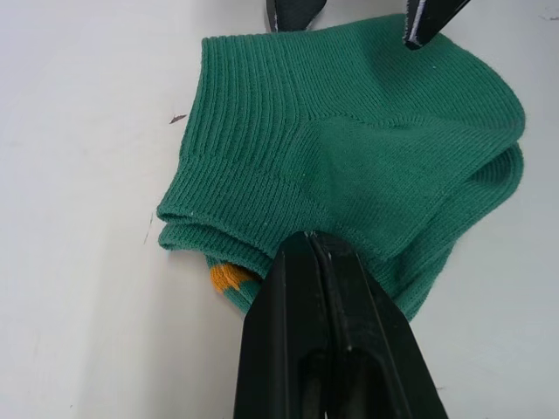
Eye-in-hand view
Relative to the camera, pixel <320, 260> sits at a depth of 74 mm.
Relative to the camera, pixel <367, 72> sits at a depth of 120 mm.
Relative to the camera, pixel <236, 45> sits at a depth of 120 mm.
Relative to the camera, pixel <428, 214> sits at a depth of 87 mm.
Relative to the camera, pixel <422, 21> sits at a depth of 102 mm.
Relative to the camera, pixel <148, 140> sits at a depth of 136 mm.
The camera's distance to pixel <295, 78> comes out to 118 mm.
As the crow flies, pixel <428, 214> to pixel <367, 72> is 59 mm.
